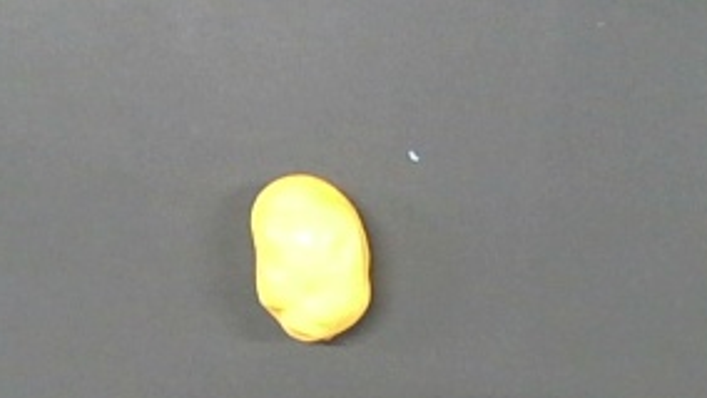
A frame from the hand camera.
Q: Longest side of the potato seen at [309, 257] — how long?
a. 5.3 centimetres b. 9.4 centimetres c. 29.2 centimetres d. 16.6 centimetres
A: b.
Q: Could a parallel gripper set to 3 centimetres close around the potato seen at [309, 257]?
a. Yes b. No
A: b.
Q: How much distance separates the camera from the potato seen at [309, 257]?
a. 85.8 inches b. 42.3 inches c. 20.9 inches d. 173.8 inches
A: c.
